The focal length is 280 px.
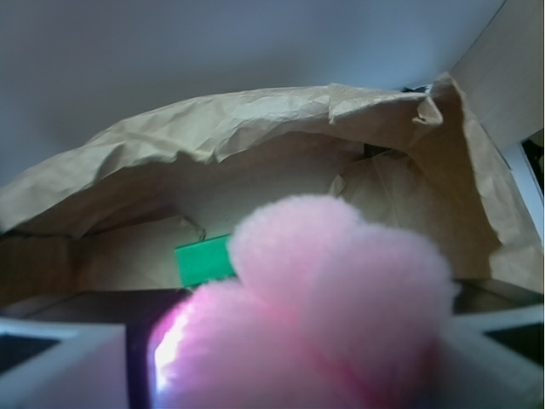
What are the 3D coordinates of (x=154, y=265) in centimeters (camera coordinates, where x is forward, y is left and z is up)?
(21.2, 7.9, -4.3)

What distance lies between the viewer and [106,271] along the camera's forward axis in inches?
8.34

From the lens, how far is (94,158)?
0.337ft

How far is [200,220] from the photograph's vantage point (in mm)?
215

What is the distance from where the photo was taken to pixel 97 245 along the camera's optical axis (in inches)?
8.46

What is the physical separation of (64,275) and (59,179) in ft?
0.394

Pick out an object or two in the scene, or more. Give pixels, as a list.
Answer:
- pink bunny [329,298]

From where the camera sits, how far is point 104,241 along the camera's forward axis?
0.708 ft

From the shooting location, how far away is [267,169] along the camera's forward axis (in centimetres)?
21.9

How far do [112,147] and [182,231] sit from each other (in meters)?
0.119

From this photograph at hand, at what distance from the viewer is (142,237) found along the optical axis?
21.6 cm

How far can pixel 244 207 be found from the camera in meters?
0.215

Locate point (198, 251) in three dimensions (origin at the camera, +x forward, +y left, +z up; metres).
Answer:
(0.194, 0.041, -0.030)

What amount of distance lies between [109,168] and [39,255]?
0.356 ft

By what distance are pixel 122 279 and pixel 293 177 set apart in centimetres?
15.2
